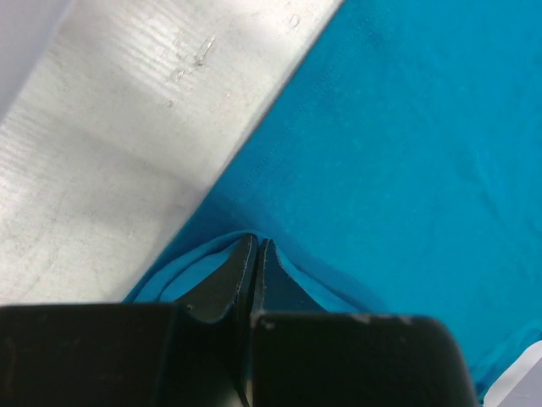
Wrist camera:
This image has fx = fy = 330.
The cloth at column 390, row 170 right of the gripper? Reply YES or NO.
YES.

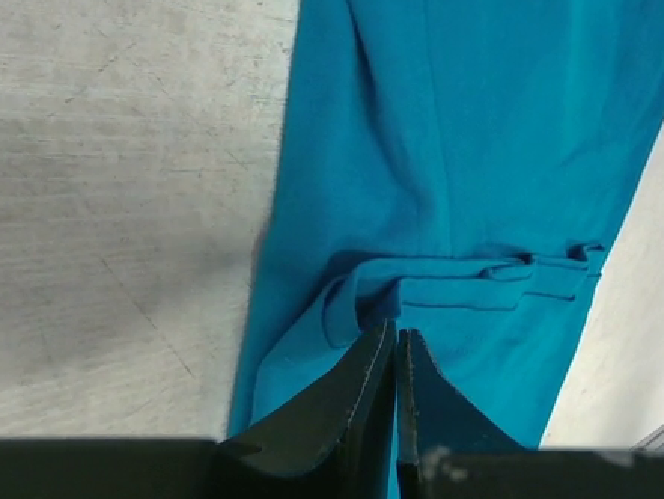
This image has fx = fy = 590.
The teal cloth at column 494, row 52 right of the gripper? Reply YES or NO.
YES.

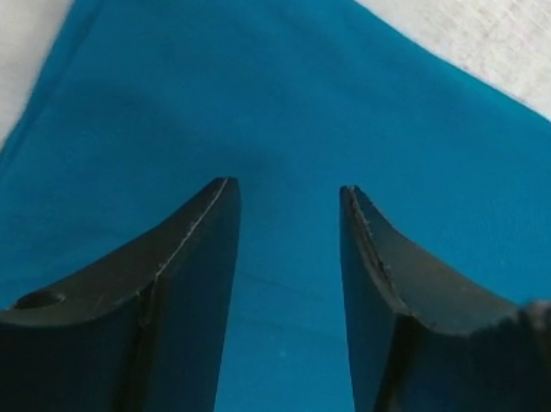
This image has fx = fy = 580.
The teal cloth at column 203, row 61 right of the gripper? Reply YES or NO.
NO.

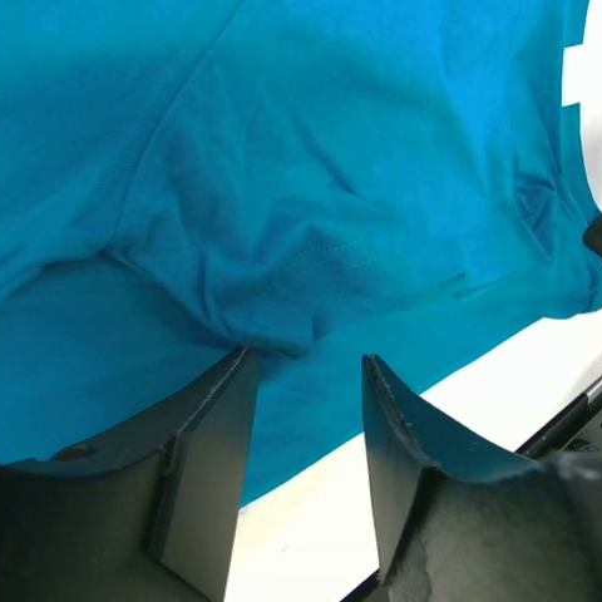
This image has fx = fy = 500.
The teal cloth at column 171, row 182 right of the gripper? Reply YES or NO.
NO.

